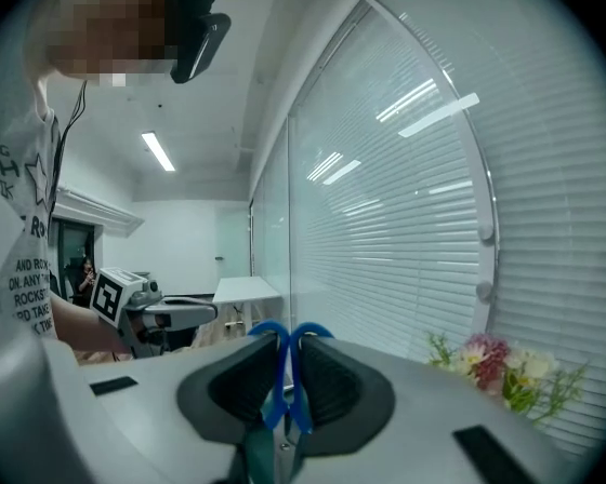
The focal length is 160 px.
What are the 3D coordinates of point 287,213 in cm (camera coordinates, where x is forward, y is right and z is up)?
(127.9, -12.2, 22.8)

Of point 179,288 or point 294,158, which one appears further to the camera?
point 179,288

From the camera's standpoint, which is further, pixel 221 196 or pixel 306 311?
pixel 221 196

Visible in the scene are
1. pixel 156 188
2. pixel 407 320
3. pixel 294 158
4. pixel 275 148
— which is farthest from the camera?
pixel 156 188

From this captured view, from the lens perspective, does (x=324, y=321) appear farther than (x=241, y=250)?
No

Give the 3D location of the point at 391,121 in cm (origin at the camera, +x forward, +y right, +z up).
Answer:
(42.2, 27.8, 38.0)

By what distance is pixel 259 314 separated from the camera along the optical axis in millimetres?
2476

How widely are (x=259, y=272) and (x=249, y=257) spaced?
146.1 centimetres

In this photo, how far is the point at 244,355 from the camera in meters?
0.069

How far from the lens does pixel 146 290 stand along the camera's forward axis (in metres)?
0.184

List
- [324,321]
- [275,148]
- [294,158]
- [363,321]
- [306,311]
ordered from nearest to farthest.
[363,321], [324,321], [306,311], [294,158], [275,148]

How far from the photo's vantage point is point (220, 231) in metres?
3.678

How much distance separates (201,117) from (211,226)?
2.366 metres

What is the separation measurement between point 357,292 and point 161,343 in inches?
23.18

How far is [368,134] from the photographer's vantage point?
0.516m

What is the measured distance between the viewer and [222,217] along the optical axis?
3723 millimetres

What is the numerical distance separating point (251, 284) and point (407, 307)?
176.6cm

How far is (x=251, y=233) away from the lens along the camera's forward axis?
3.526 m

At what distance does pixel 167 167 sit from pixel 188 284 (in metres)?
2.613

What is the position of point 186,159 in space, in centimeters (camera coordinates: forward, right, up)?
(303.3, -261.4, 194.7)

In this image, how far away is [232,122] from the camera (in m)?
2.363

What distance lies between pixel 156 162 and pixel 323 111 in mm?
4237

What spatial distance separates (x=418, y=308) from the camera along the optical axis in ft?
1.192
